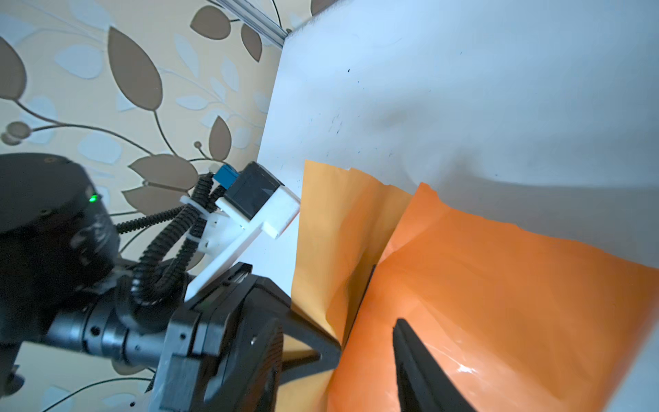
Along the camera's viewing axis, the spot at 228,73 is 24.6 in out.
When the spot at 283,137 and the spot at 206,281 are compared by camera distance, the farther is the spot at 283,137.
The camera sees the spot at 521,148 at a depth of 8.4 in.
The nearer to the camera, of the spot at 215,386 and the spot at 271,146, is the spot at 215,386.
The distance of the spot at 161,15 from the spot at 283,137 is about 14.6 in.
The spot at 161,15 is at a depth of 20.4 in.
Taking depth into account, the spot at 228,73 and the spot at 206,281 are 25.2 in apart.
